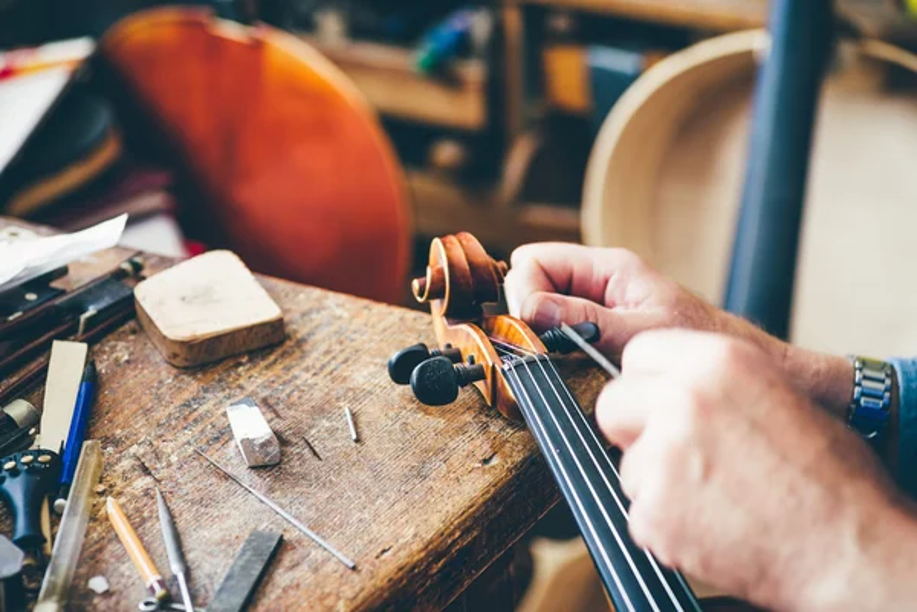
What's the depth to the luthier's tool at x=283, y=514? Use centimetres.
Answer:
The luthier's tool at x=283, y=514 lies at roughly 69.2 centimetres from the camera.
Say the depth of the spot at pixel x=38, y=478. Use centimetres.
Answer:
The spot at pixel x=38, y=478 sits 70.5 centimetres from the camera.
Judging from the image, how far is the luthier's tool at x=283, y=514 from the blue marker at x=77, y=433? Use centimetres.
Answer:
The estimated distance from the blue marker at x=77, y=433 to the luthier's tool at x=283, y=514 is 13.7 centimetres.
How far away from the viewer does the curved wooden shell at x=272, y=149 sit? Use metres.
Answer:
From the viewpoint of this photo, the curved wooden shell at x=272, y=149 is 1.345 metres away.
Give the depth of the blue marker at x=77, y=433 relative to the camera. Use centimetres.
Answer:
The camera is separated from the blue marker at x=77, y=433 by 74.1 centimetres.
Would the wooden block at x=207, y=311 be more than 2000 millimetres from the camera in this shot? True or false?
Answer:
false
